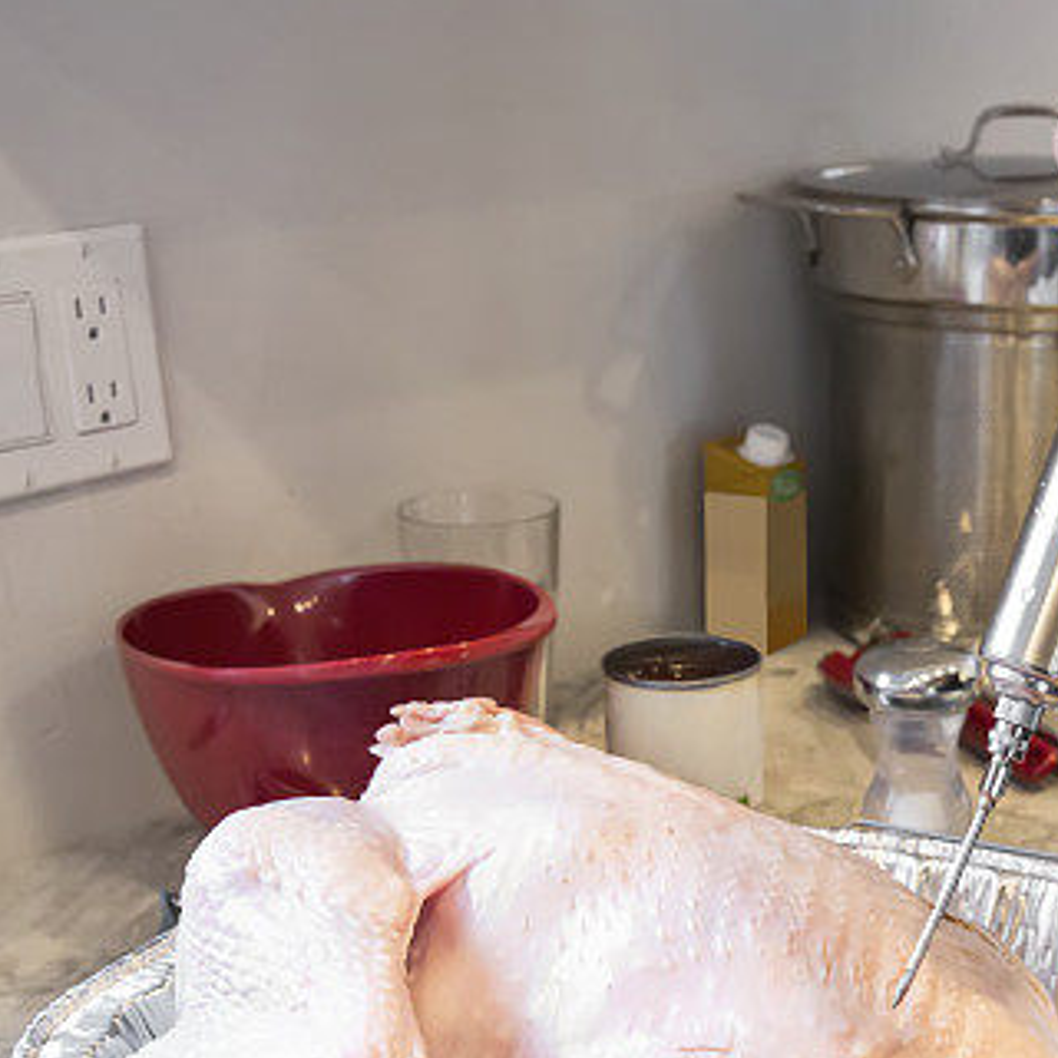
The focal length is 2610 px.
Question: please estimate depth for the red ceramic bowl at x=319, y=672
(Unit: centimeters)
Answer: 100.6

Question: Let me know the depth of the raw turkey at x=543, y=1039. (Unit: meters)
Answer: 0.780

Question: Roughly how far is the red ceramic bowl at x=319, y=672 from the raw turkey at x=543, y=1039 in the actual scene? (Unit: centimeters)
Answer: 28.4

